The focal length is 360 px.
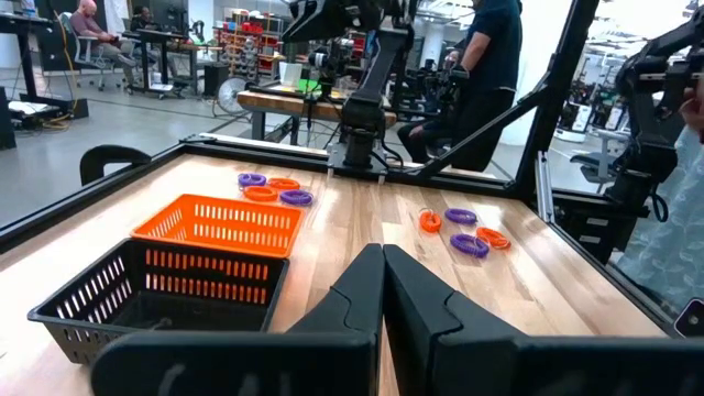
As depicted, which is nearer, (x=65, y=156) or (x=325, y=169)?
(x=325, y=169)

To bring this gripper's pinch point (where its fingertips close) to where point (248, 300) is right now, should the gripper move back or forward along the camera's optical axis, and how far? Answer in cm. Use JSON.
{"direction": "forward", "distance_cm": 24.2}

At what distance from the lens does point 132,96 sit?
409.2 centimetres

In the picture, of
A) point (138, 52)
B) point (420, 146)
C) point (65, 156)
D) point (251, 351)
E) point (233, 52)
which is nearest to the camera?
point (251, 351)

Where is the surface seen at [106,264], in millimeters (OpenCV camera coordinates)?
(-217, 55, 307)

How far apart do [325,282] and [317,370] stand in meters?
0.382

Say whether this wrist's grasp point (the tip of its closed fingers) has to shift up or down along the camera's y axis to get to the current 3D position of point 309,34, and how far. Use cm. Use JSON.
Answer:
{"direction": "up", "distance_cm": 26.5}

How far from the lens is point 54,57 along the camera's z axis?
122.01 inches

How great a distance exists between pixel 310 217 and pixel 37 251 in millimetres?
329

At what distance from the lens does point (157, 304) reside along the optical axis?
0.336 m

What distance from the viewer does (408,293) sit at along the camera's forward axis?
0.075 m

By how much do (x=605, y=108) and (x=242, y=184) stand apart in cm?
382.8

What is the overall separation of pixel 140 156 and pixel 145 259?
361 mm

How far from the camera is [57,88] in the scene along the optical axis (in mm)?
3284

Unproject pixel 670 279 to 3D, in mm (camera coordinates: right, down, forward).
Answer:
(1178, 291, 1316)

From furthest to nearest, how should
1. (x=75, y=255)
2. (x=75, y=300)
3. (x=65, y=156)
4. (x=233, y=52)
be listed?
(x=233, y=52) → (x=65, y=156) → (x=75, y=255) → (x=75, y=300)

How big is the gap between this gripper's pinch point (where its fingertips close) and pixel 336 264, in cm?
34.3

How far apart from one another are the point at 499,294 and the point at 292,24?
1.569 ft

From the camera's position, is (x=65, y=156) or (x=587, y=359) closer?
(x=587, y=359)

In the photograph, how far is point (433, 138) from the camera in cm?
172.9

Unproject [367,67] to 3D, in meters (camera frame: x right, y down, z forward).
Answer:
(0.028, -0.296, 0.783)

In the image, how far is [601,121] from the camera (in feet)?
11.133

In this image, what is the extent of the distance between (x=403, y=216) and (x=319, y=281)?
0.242 metres

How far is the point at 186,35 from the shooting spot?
343.8 cm

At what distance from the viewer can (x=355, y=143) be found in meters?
0.743

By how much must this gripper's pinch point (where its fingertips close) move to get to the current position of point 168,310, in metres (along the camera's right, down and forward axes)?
(-0.184, 0.083, 0.221)

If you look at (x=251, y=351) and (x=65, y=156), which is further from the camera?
(x=65, y=156)
